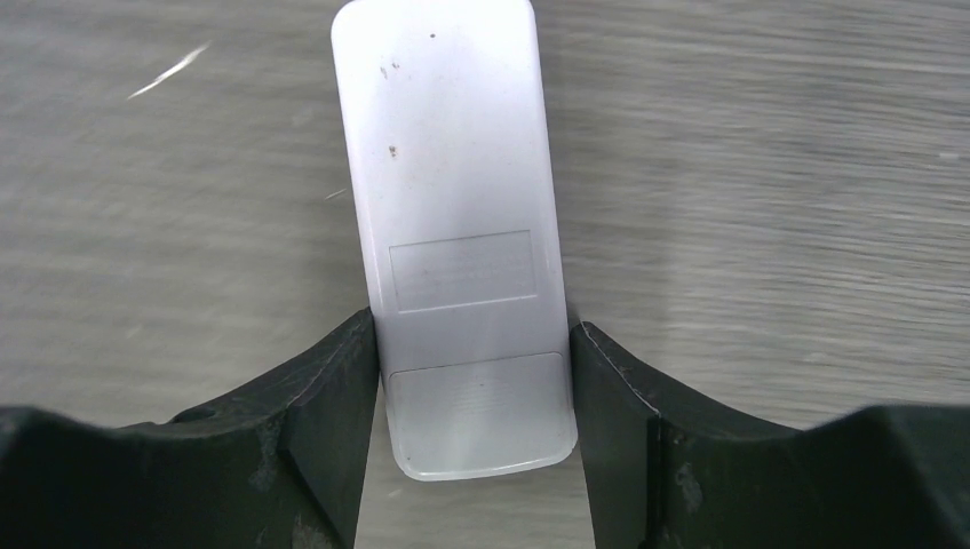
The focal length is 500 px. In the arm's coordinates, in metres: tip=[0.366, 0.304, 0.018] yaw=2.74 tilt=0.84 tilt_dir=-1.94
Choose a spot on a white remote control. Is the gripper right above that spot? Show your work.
White remote control: pixel (463, 217)
Spot straight below the gripper: (477, 332)
Error right in the picture ~ -0.002 m
Error up in the picture ~ 0.034 m
Picture right, in the arm's axes = (cos(yaw), sin(yaw)) = (cos(2.74), sin(2.74)) = (-0.920, 0.391)
Picture up, in the arm's axes = (-sin(yaw), cos(yaw)) = (-0.391, -0.920)
Move = error right * picture right + error up * picture up = -0.002 * (-0.920, 0.391) + 0.034 * (-0.391, -0.920) = (-0.011, -0.032) m
Target = tip + move = (0.366, 0.304) + (-0.011, -0.032) = (0.355, 0.272) m
Length of the move = sqrt((-0.011)**2 + (-0.032)**2) = 0.034 m
Lined up (within 0.02 m)? 0.034 >= 0.02, so no
